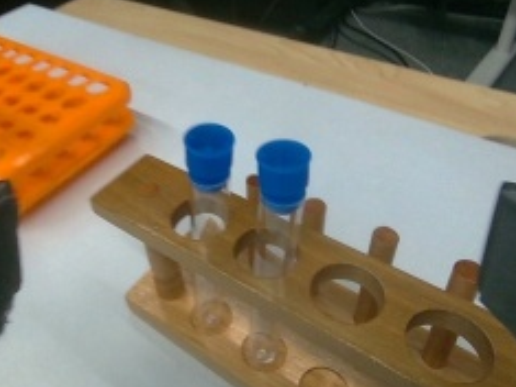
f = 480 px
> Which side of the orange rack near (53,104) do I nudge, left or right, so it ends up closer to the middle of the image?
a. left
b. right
a. left
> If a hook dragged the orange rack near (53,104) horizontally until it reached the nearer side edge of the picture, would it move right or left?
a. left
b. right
a. left
